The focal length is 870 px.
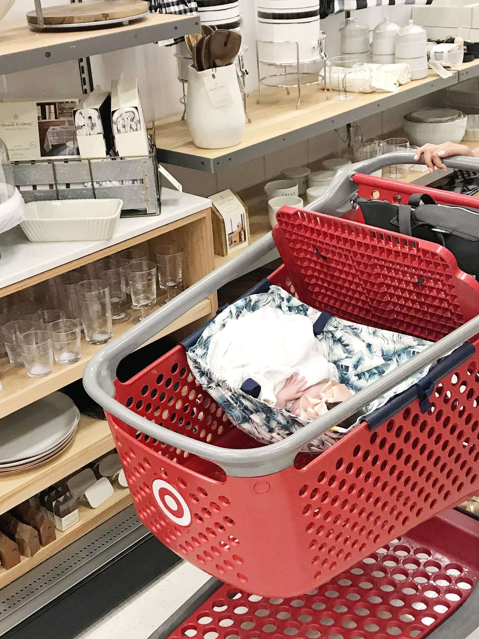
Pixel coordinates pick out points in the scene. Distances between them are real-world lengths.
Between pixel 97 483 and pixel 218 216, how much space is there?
0.81m

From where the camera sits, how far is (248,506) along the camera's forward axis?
1326 mm

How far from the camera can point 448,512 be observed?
2.04m

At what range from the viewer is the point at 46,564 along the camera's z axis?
223 centimetres

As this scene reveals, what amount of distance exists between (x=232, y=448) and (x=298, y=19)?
64.3 inches

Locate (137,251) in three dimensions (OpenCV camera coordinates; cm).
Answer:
(-30, -20, 254)

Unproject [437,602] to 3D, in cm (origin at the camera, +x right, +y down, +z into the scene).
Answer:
(43, 62, 189)

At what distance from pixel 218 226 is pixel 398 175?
3.18 ft

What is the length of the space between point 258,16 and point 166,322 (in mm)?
1548

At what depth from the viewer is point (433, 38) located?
358cm

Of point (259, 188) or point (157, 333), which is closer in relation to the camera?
point (157, 333)

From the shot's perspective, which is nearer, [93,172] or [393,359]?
[393,359]

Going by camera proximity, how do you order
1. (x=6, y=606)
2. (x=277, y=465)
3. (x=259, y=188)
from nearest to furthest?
(x=277, y=465)
(x=6, y=606)
(x=259, y=188)

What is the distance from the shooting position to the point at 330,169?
127 inches

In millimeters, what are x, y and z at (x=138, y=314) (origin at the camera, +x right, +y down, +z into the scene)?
(-274, -13, 2379)

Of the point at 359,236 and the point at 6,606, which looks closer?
the point at 359,236

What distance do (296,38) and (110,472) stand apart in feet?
4.83

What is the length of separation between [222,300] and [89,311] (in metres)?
0.71

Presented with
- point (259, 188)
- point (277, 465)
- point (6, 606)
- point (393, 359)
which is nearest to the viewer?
point (277, 465)

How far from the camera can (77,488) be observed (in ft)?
7.64

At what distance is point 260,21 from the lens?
2812 millimetres

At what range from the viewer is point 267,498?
1310mm

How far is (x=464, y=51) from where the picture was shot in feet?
11.0
